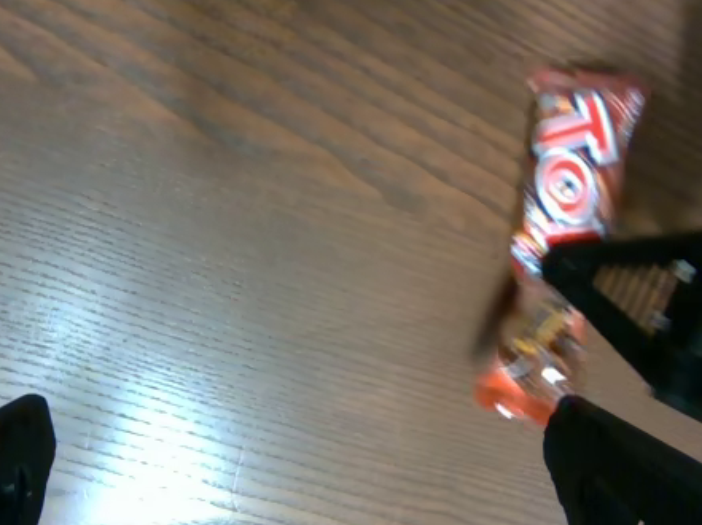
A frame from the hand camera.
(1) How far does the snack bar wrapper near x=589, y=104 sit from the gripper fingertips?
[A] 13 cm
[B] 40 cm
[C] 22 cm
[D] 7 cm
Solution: C
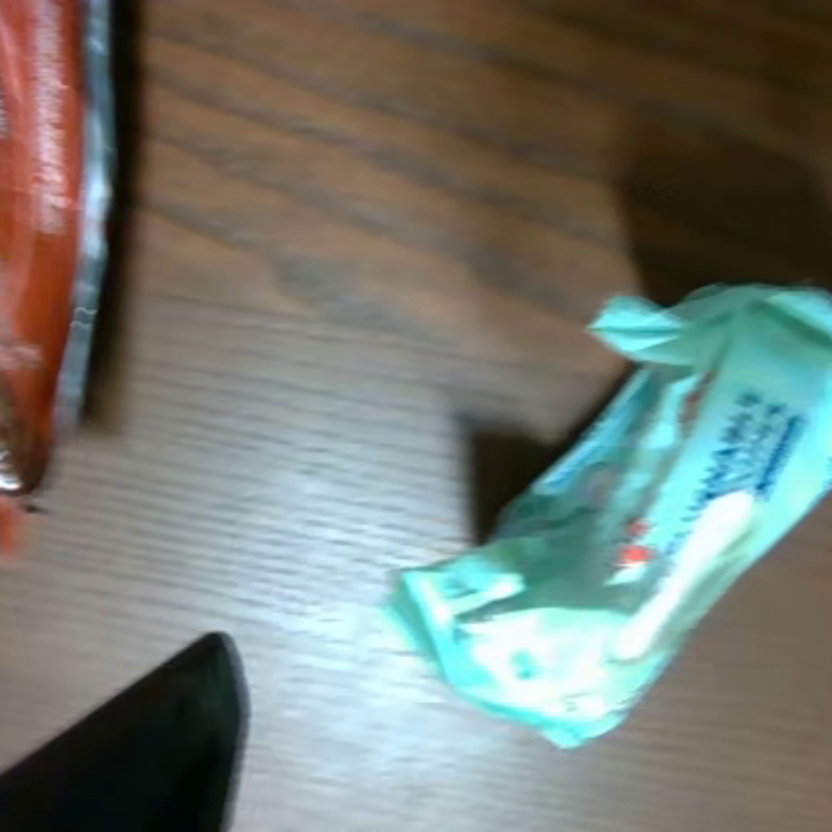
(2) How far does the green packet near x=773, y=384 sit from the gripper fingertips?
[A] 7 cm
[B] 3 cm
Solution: A
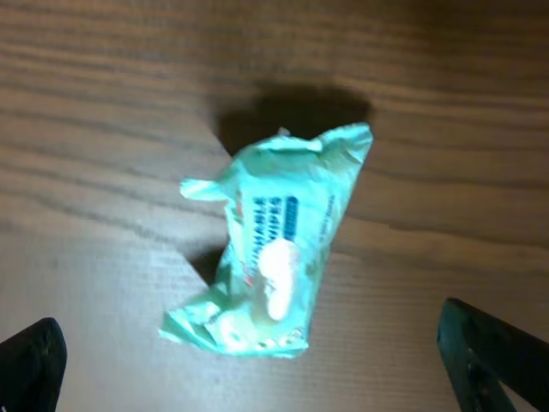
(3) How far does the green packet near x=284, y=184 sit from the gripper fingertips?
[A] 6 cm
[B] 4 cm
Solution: A
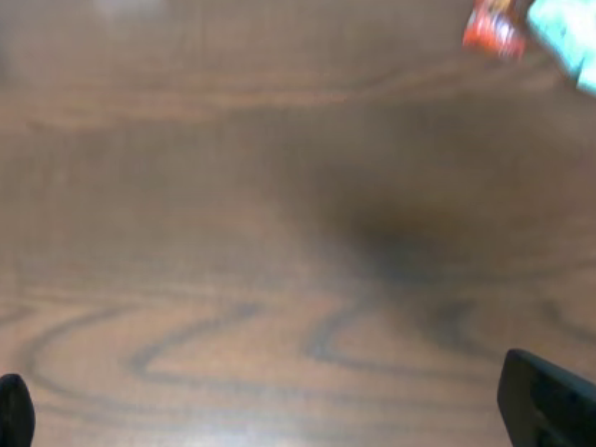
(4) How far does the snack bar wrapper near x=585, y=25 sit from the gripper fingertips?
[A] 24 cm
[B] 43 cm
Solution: B
